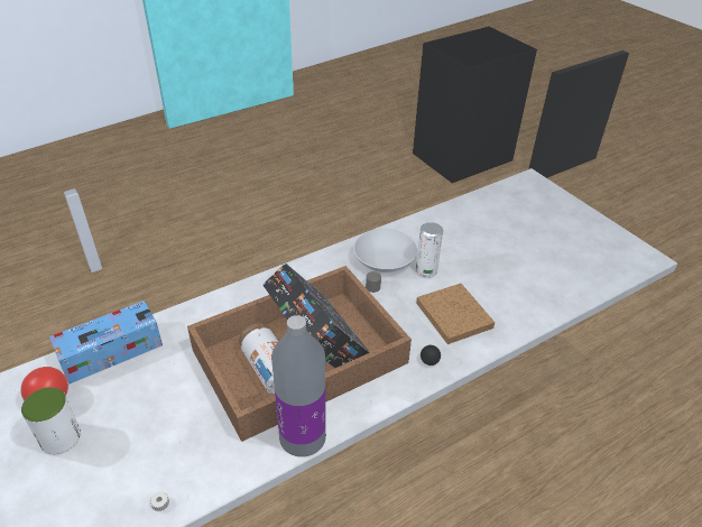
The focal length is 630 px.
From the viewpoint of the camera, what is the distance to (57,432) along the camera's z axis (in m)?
1.11

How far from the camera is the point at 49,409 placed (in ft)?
3.57

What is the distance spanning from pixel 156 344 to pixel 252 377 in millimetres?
228

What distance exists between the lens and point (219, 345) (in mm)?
1347

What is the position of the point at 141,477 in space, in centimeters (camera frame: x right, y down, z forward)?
(-37.3, 38.1, 111.6)

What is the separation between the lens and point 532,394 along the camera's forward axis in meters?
2.22

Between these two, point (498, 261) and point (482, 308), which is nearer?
point (482, 308)

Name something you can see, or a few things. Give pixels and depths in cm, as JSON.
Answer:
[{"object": "bottle", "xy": [299, 389], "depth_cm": 102.3}, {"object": "bowl", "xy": [385, 250], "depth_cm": 159.6}, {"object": "box", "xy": [105, 341], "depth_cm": 125.7}]

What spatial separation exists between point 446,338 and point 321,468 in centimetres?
84.1

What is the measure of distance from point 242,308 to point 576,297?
773mm

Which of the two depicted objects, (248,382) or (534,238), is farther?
(534,238)

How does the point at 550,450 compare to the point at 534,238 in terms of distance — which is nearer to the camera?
the point at 534,238

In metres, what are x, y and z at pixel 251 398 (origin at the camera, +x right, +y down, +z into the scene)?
(-0.197, 0.268, 1.246)

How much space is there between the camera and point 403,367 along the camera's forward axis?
4.323ft

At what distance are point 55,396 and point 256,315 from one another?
42.7 centimetres

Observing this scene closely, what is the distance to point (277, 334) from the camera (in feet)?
4.51

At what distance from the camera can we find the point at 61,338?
1.26 meters

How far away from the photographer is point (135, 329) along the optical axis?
1.28m
